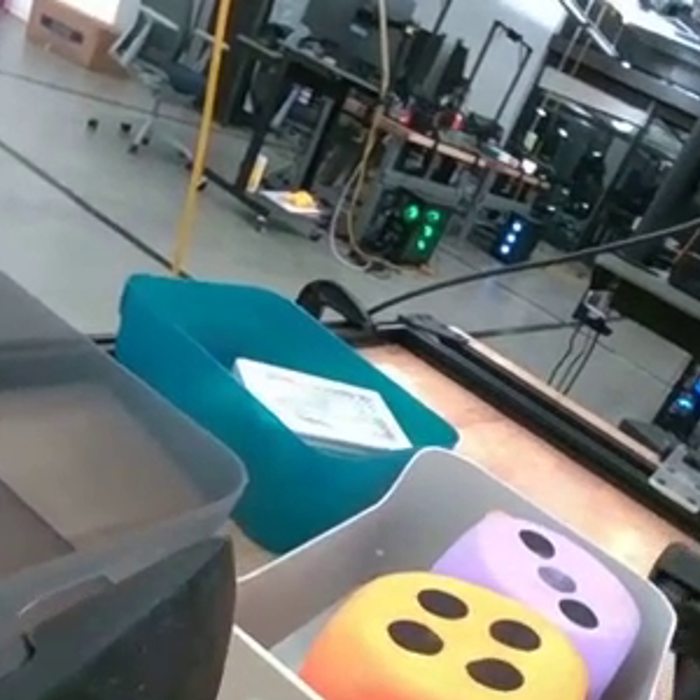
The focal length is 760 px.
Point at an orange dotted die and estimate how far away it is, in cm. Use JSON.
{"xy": [449, 673], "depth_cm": 21.7}
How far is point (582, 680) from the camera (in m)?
0.244
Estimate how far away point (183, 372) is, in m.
0.396
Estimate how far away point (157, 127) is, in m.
4.964
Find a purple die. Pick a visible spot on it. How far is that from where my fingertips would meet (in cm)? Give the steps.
Where the fingertips would meet: at (487, 559), depth ≈ 11.0 cm
Purple die: at (512, 556), depth ≈ 30.6 cm
Ahead = object depth - fingertip depth = 30.6 - 11.0 = 19.6 cm
Right of the fingertips ≈ 2.8 cm
Down from the fingertips ≈ 3.3 cm
Total distance = √(ahead² + right² + down²) = √(19.6² + 2.8² + 3.3²) = 20.1 cm
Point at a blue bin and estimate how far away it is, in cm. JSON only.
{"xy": [320, 479], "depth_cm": 36.0}
